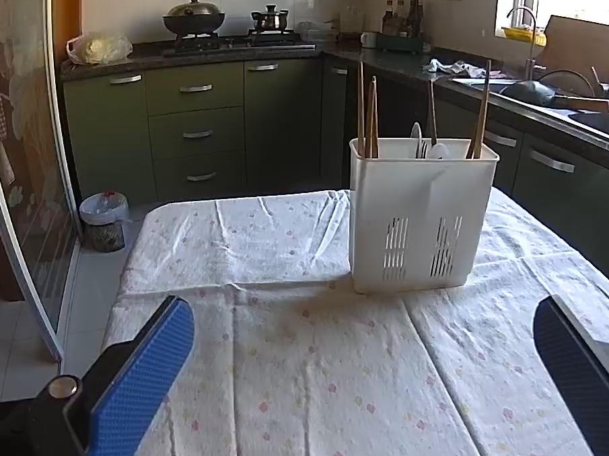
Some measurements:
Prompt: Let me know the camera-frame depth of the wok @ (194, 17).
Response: 176.1 centimeters

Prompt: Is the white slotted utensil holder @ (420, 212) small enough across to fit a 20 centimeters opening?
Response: yes

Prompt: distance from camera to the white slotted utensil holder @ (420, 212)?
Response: 40.3 centimeters

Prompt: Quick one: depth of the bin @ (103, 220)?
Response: 155.6 centimeters

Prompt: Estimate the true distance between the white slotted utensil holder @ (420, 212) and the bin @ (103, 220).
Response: 165.9 centimeters

